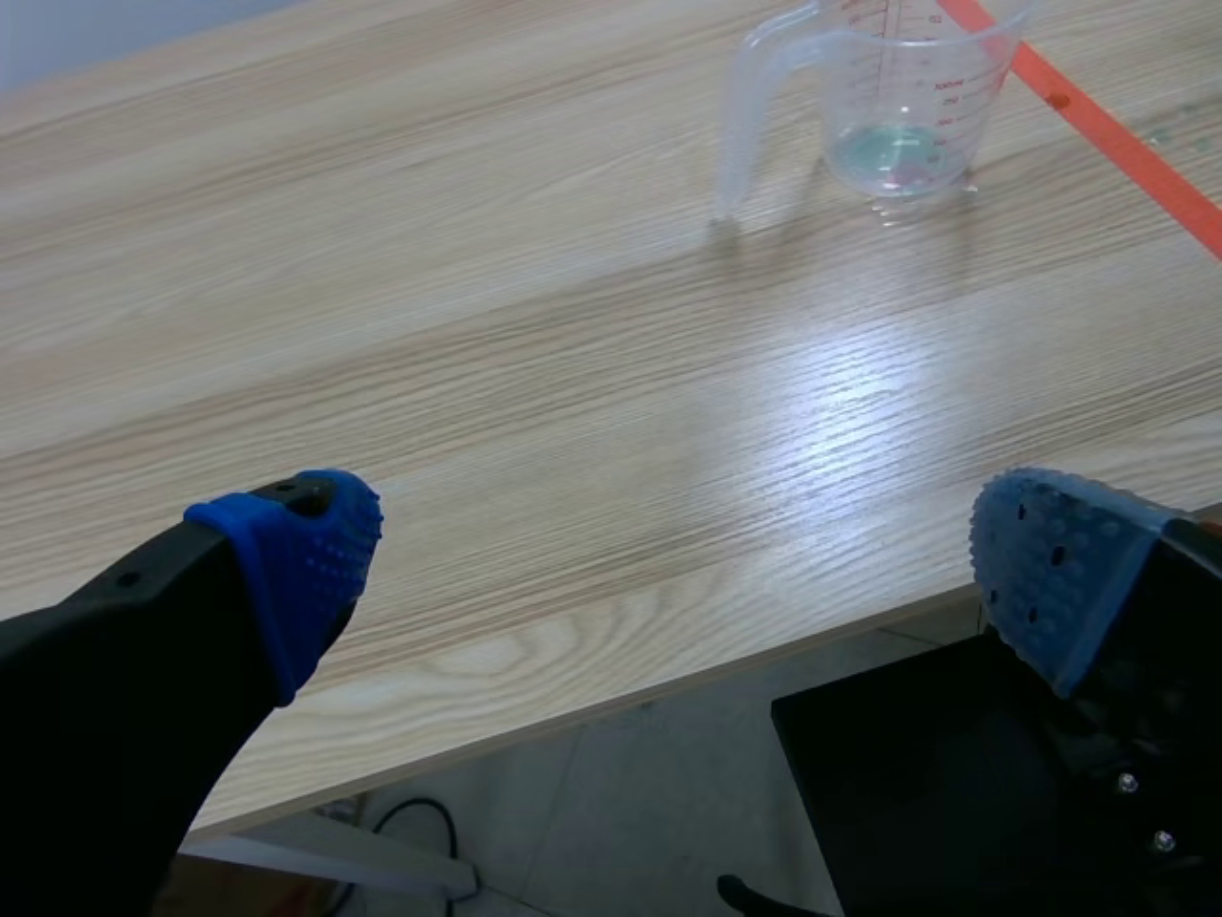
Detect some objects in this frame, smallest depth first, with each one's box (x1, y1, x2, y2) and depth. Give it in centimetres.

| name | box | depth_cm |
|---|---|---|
| clear plastic measuring cup | [718, 0, 1035, 216] | 30.9 |
| orange tape strip | [939, 0, 1222, 258] | 33.6 |

